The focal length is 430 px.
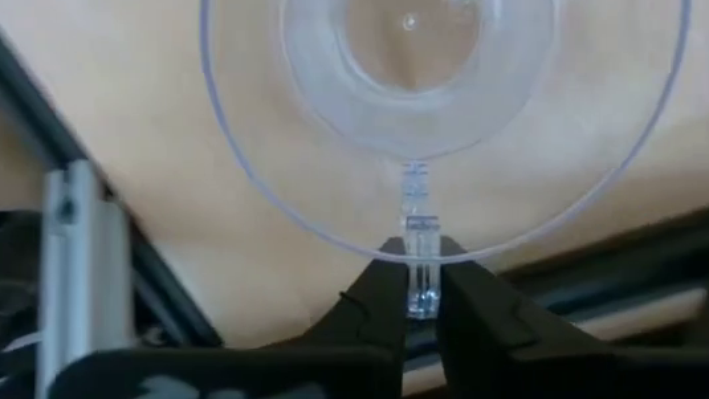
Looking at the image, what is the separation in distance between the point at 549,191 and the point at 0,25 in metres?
0.20

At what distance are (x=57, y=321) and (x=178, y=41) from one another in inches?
4.13

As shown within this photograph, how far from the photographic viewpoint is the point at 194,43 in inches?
5.64

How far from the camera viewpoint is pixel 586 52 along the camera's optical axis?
13.5cm

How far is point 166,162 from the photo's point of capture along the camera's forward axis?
0.16m

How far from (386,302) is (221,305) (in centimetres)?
13.8

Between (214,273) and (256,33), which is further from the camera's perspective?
(214,273)

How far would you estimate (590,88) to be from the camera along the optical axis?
14.0 cm

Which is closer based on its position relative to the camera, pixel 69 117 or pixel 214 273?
pixel 69 117

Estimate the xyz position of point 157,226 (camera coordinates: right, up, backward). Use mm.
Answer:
(-79, -11, -175)

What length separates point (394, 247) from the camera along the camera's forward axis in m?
0.10

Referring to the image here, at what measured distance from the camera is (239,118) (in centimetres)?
15.4

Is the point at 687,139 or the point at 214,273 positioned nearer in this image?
the point at 687,139

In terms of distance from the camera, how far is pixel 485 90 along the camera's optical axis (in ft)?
0.47

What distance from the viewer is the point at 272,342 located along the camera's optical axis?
0.20 m

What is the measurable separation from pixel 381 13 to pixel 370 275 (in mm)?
87

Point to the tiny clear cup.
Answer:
[440, 65]

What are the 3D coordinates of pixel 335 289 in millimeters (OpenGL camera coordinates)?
(-8, -38, -184)
